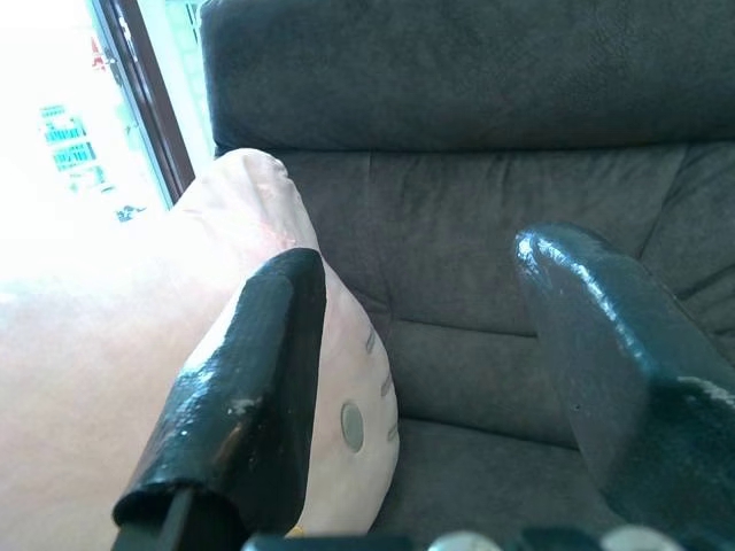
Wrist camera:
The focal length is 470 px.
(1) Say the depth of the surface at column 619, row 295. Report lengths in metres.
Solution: 0.065
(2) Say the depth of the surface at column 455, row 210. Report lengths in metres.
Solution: 0.486
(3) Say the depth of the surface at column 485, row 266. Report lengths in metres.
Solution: 0.473
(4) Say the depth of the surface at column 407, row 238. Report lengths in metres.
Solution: 0.505
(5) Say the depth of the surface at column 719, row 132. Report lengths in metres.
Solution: 0.404
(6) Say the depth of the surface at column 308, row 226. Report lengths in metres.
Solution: 0.463
